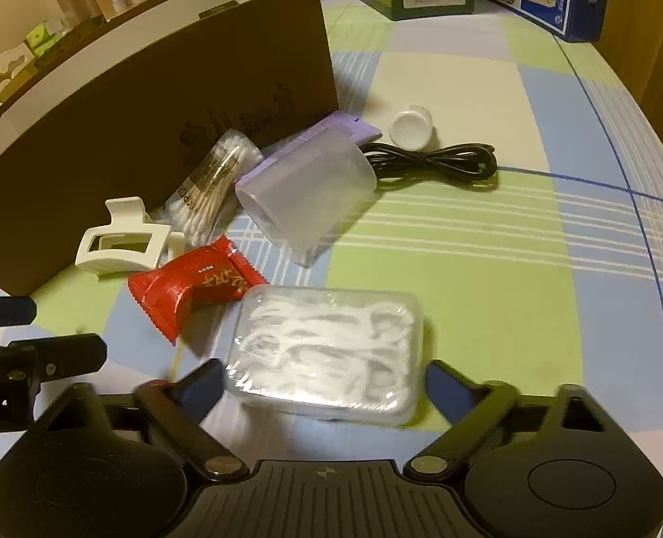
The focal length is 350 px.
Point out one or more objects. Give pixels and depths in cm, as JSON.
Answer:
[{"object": "desk", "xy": [491, 261], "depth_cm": 18.7}]

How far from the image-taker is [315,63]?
221 millimetres

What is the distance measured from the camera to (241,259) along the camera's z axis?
0.207 metres

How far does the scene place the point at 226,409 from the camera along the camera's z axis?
165 mm

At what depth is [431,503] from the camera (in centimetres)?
4.6

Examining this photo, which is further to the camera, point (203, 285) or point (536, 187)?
point (536, 187)

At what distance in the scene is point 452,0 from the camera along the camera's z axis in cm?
34.2

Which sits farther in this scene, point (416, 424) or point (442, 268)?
point (442, 268)

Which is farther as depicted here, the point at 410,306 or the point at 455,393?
the point at 410,306

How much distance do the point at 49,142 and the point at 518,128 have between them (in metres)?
0.340

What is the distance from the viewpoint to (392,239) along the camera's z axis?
20.4cm

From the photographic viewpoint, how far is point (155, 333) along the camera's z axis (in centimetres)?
19.5

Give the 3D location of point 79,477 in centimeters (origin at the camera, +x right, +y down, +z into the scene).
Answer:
(-4.5, 3.7, 4.2)

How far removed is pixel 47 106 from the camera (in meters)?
0.296

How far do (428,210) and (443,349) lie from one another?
89 mm

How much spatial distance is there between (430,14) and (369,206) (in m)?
0.346

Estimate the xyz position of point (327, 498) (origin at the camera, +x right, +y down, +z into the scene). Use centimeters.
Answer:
(-0.1, 3.7, 4.8)

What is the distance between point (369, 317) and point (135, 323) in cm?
15.2
